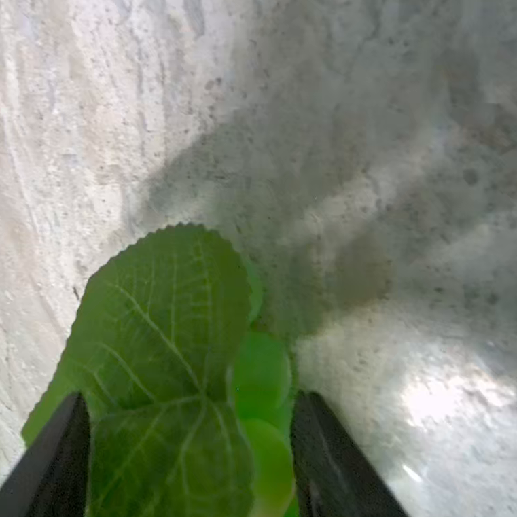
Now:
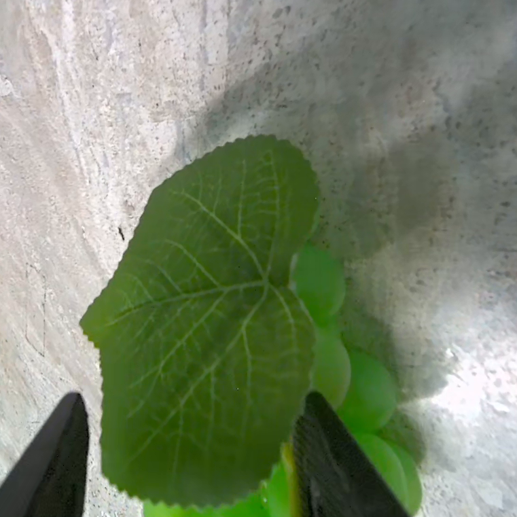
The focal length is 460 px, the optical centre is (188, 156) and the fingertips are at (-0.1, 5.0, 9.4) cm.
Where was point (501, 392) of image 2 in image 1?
[447, 477]
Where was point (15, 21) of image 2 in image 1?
out of view
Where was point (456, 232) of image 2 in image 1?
[394, 315]
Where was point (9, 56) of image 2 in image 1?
out of view
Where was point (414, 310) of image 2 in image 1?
[359, 389]
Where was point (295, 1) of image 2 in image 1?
[225, 73]
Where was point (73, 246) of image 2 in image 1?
[31, 302]
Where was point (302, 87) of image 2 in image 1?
[238, 160]
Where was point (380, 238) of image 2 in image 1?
[322, 315]
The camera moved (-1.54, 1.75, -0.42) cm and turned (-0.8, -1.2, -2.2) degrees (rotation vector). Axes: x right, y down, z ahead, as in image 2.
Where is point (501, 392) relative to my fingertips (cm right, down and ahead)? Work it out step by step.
Same point in image 1: (447, 477)
Lens distortion: small
Without the rotation = (447, 477) rotated by (0.8, 1.2, 2.2) degrees = (445, 481)
Parallax in y = 481 - 392 = 89 px
Pixels from centre = 481 - 156 = 325 px
Depth = (focal length · move down - pixels from centre · move ahead) / parallax = (460 · 1.75 - 325 · (-0.42)) / 89 = (805 - (-136.5)) / 89 = 941.5 / 89 = 10.6 cm
Right of the camera ≈ 7.2 cm
Down from the camera ≈ 5.1 cm
From the fingertips = (right, down, depth) - fingertips = (7.2, 5.1, 10.6) - (-0.1, 5.0, 9.4) = (7.3, 0.1, 1.2) cm
Would closing now pinch that exact spot? no
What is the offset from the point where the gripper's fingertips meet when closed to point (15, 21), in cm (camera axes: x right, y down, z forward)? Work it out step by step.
Same point in image 1: out of view, so can't triangulate
Estimated depth ≈ 20.8 cm
Right of the camera ≈ -7.8 cm
Down from the camera ≈ -5.7 cm
From the fingertips = (right, down, depth) - fingertips = (-7.8, -5.7, 20.8) - (-0.1, 5.0, 9.4) = (-7.7, -10.7, 11.4) cm
Would closing now pinch that exact spot? no
